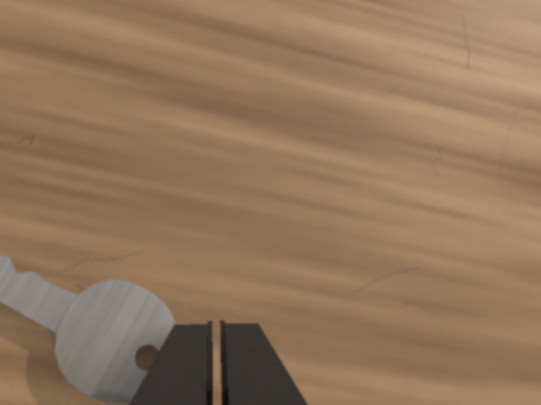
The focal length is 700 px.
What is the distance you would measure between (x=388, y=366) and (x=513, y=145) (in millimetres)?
52

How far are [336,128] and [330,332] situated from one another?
3.8 centimetres

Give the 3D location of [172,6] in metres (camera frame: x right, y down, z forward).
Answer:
(-0.018, -0.037, 0.129)

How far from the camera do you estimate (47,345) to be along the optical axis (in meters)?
0.110

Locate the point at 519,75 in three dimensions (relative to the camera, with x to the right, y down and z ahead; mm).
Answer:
(51, -27, 148)

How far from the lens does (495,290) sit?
134 millimetres

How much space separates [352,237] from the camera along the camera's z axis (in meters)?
0.129

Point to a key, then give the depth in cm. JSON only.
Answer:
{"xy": [78, 321], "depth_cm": 10.8}

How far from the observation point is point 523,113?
14.6 cm

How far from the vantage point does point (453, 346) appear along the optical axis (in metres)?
0.129

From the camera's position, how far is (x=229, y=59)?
0.130 m

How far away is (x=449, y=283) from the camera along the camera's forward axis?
0.433 feet

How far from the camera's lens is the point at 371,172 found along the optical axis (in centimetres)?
13.3
